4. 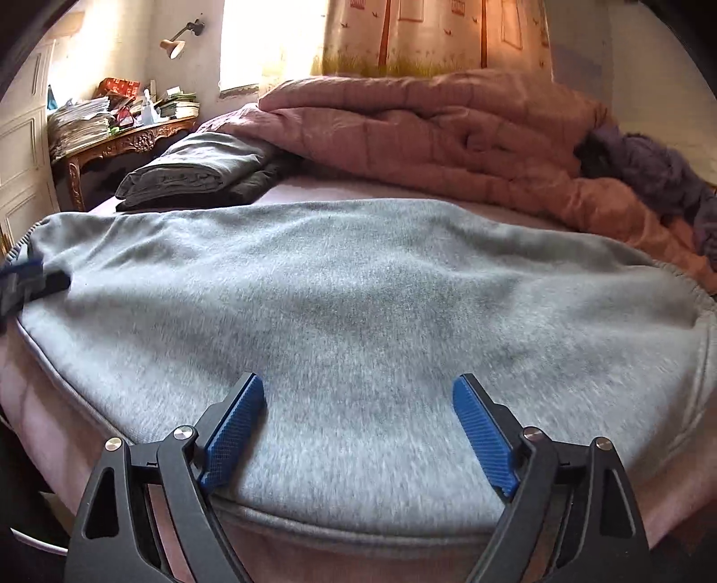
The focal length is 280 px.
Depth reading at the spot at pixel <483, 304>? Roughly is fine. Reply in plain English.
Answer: Approximately 14 centimeters.
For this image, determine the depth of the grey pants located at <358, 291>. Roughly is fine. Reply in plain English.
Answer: About 15 centimeters from the camera.
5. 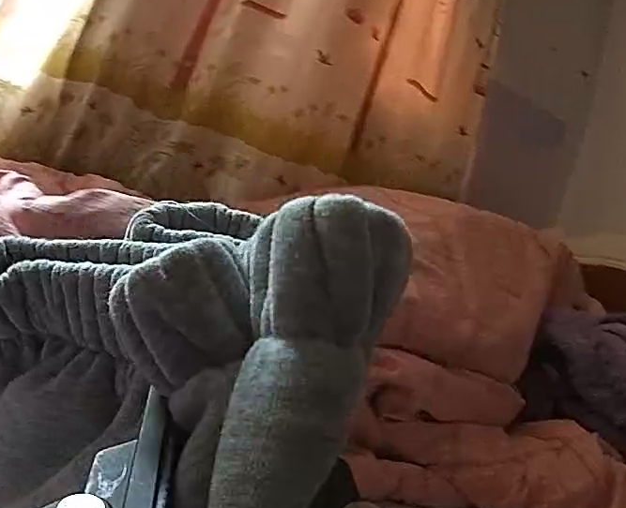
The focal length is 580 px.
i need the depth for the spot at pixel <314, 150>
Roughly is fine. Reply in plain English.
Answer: Maybe 147 centimeters.
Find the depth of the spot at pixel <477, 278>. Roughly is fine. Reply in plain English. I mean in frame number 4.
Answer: Estimated at 16 centimeters.
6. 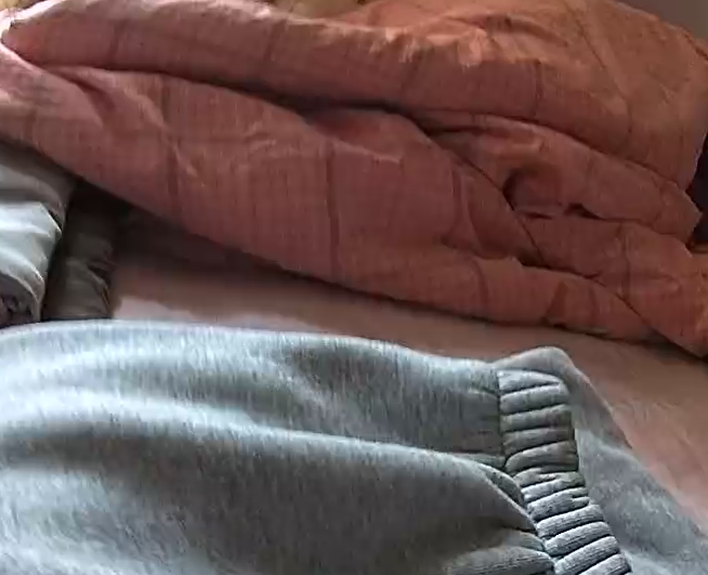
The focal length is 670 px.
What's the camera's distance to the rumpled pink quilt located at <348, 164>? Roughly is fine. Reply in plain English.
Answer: 49 centimeters from the camera.
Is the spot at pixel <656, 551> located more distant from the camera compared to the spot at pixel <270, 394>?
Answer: yes
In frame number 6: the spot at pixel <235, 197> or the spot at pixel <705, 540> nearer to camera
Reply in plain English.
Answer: The nearer one is the spot at pixel <705, 540>.
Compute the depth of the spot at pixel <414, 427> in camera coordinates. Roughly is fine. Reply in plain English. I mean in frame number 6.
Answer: It's 19 centimeters away.
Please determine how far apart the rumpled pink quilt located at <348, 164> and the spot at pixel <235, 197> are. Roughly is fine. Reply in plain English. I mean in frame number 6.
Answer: It's about 9 centimeters.
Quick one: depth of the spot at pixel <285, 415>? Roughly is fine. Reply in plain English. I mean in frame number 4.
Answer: I'd estimate 10 centimeters.
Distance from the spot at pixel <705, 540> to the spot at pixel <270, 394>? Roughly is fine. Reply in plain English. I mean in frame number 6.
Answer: About 19 centimeters, straight-line.
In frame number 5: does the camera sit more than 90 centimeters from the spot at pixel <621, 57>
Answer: yes
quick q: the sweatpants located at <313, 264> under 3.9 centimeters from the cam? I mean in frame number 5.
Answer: no
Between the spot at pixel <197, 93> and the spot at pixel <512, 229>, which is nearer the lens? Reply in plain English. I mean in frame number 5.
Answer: That would be the spot at pixel <512, 229>.
